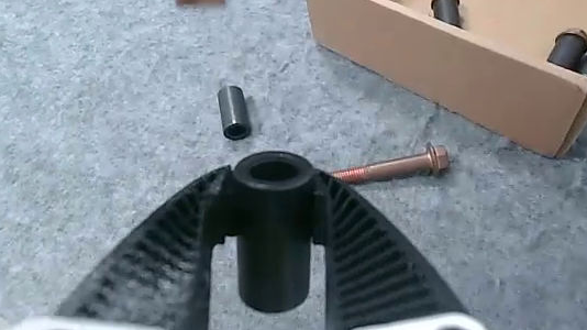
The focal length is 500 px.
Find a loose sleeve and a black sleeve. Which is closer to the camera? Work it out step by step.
Loose sleeve: pixel (234, 111), depth ≈ 31.2 cm
Black sleeve: pixel (275, 235), depth ≈ 12.1 cm
Compare the depths: 12.1 < 31.2
Closer: black sleeve
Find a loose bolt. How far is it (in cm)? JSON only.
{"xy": [390, 165], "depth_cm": 28.2}
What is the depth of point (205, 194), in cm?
11.7
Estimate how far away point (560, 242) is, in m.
0.248
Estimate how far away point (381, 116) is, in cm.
31.0
